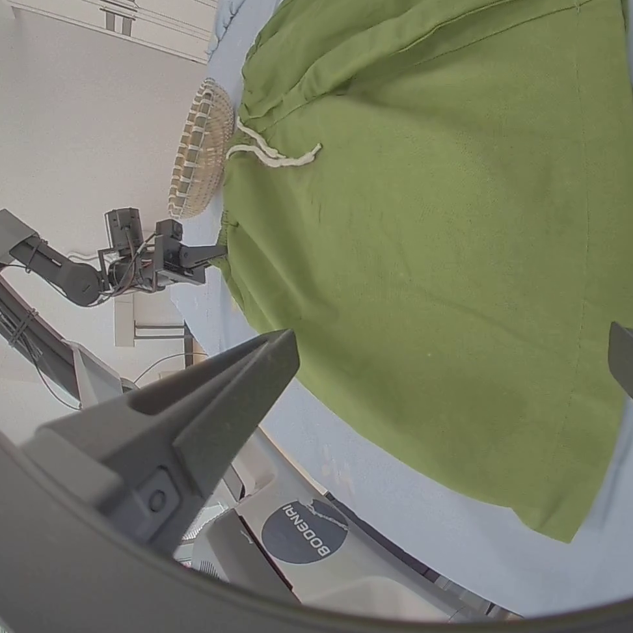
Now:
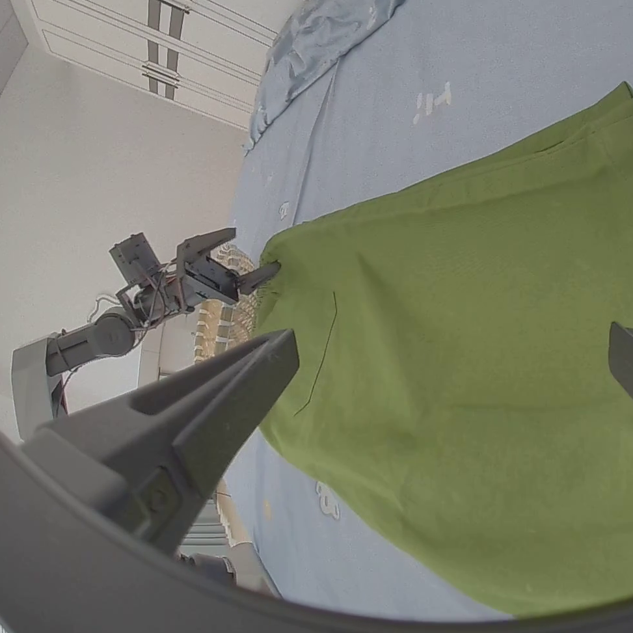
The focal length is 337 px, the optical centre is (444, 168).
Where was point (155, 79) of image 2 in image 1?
[113, 13]
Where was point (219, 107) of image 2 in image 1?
[177, 38]
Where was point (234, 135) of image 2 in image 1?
[192, 69]
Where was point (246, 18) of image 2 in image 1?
out of view
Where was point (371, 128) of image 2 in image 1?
out of view
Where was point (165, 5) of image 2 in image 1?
out of view
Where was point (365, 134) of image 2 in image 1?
out of view
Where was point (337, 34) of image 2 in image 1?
out of view
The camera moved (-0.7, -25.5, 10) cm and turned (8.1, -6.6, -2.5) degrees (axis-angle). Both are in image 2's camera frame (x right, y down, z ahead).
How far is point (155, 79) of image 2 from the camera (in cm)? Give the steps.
Match in image 1: (113, 13)
Lens distortion: too large to triangulate
Depth by eye ≈ 168.9 cm
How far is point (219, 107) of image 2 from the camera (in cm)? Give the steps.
Match in image 1: (177, 38)
Lens distortion: too large to triangulate
Depth by eye ≈ 200.7 cm
